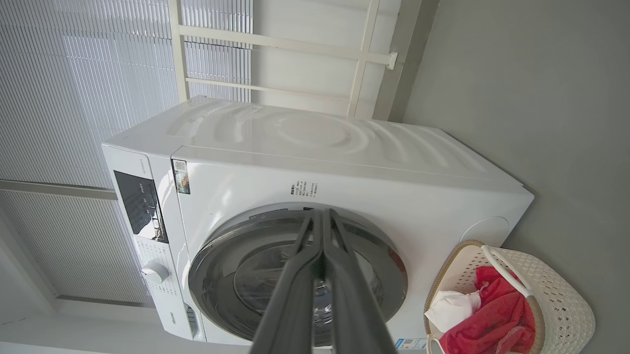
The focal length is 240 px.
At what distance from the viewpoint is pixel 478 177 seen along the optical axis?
51.1 cm

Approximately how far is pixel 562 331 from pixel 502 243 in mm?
235

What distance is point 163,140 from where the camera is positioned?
1.535 ft

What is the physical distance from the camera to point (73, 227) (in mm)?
1800

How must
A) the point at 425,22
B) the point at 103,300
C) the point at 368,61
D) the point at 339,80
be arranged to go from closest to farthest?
1. the point at 425,22
2. the point at 368,61
3. the point at 339,80
4. the point at 103,300

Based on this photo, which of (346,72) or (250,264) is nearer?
(250,264)

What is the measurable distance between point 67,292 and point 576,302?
3.361 m

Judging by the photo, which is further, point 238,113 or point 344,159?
point 238,113

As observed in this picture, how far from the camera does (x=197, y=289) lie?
0.535 meters

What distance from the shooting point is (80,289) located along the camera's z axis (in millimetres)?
2145

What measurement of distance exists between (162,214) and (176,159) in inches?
5.27

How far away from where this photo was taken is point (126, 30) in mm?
1206

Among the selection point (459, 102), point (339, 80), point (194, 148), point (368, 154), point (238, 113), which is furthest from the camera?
point (339, 80)

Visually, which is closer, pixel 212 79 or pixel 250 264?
pixel 250 264

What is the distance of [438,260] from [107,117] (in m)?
1.873

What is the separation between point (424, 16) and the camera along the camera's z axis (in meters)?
1.005

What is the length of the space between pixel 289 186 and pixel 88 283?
2724 millimetres

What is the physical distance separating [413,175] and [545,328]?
1.009 feet

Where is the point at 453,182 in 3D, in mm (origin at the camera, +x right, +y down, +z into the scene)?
(280, -27, 479)

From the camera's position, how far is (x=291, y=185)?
454 millimetres

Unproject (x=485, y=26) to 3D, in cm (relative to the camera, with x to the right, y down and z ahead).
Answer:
(52.2, -51.3, 70.3)

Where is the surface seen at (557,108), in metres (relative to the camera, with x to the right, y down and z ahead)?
(0.504, -0.179, 0.471)

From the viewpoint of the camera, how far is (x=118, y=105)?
1.388 meters
